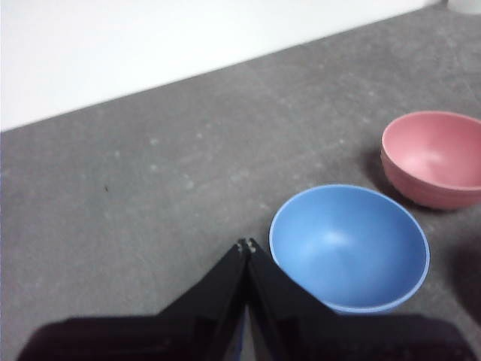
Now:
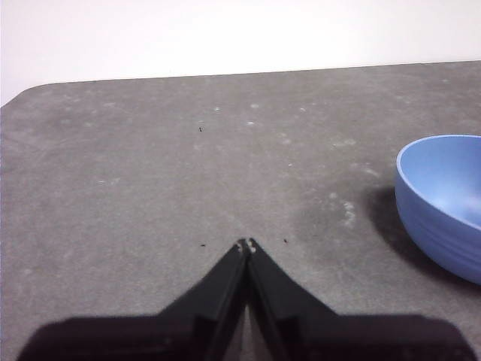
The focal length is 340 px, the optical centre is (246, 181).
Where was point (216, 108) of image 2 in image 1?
[117, 153]
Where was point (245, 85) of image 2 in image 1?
[140, 111]
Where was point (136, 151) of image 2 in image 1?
[49, 236]
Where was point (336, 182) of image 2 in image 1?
[237, 227]
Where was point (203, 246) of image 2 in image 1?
hidden
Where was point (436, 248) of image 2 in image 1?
hidden
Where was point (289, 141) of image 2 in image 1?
[192, 183]
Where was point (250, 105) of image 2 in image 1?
[150, 141]
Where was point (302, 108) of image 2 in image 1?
[199, 135]
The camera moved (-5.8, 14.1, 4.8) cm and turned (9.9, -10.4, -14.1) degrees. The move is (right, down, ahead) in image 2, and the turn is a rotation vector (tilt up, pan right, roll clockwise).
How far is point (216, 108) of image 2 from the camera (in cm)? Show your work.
Match in image 1: (117, 153)
Lens distortion: small
Without the rotation = (117, 153) rotated by (-9.9, 10.4, 14.1) degrees = (187, 190)
Shift in y = 190 - 108 = 82 px
Pixels from centre = 190 - 181 = 9 px
Depth = (focal length * move down - pixels from centre * move ahead) / shift = (340 * 14.1 - 9 * 4.8) / 82 = (4794 - 43.2) / 82 = 4750.8 / 82 = 57.9 cm
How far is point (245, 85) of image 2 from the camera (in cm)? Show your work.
Match in image 1: (140, 111)
Lens distortion: small
Without the rotation = (140, 111) rotated by (-9.9, 10.4, 14.1) degrees = (218, 157)
Shift in y = 157 - 85 = 72 px
Pixels from centre = 157 - 181 = -24 px
Depth = (focal length * move down - pixels from centre * move ahead) / shift = (340 * 14.1 - (-24) * 4.8) / 72 = (4794 - (-115.2)) / 72 = 4909.2 / 72 = 68.2 cm
